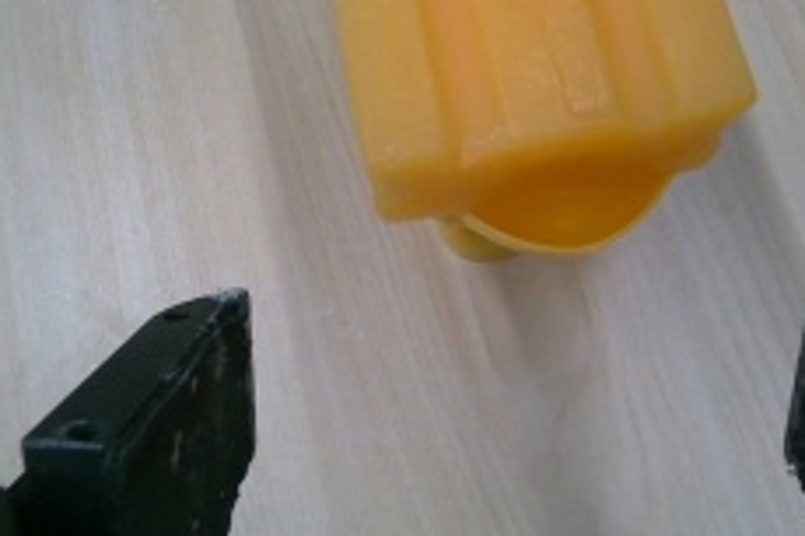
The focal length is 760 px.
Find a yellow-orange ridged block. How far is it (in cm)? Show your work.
Pixel: (547, 71)
Opposite edges: (346, 73), (726, 11)
Size in pixels = sqrt((726 - 346)^2 + (73 - 11)^2) = 385 px
Actual size ≈ 6.9 cm
Depth = focal length * actual size / size in pixels = 760 * 6.9 / 385 = 13.6 cm
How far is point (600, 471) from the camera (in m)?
0.20
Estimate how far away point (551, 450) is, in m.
0.20
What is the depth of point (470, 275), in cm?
21.3
